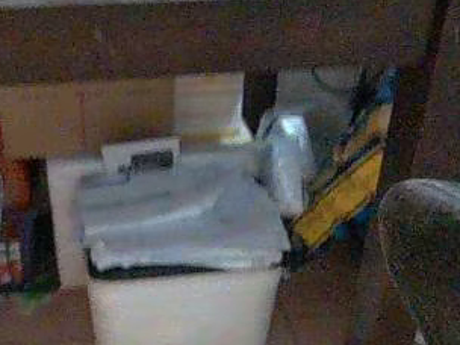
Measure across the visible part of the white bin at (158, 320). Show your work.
Physical size ~ 28.9 cm
Edges: (93, 324), (271, 314)
Size in the image = sqrt((271 - 93)**2 + (324 - 314)**2) = 178 px
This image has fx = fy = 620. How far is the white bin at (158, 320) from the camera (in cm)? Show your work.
Depth = focal length * physical size / size in the image = 620 * 28.9 / 178 = 100.7 cm
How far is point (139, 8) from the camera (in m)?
0.508
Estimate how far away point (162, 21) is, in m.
0.518
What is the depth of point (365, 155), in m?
0.955
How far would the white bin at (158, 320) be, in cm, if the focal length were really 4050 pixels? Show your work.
Depth = focal length * physical size / size in the image = 4050 * 28.9 / 178 = 657.6 cm
